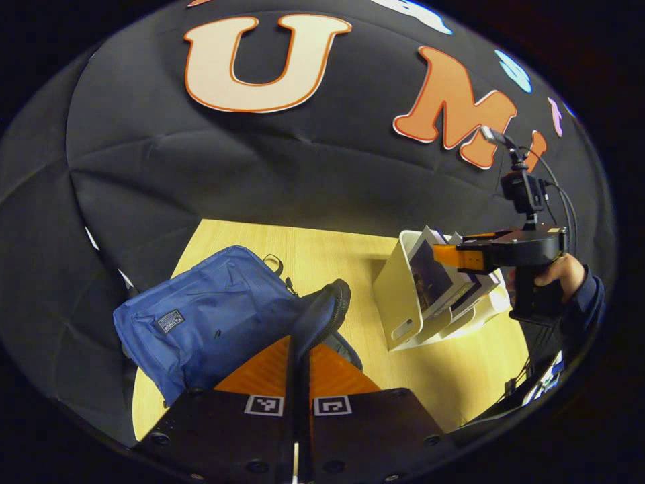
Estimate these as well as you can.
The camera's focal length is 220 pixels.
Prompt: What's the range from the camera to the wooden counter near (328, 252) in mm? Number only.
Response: 629

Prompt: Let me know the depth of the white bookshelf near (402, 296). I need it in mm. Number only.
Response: 421

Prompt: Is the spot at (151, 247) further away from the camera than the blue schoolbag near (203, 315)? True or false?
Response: true

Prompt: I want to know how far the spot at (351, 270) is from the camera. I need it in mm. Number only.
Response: 595

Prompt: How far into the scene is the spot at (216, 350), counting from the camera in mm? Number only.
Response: 257

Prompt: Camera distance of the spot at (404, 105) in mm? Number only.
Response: 340

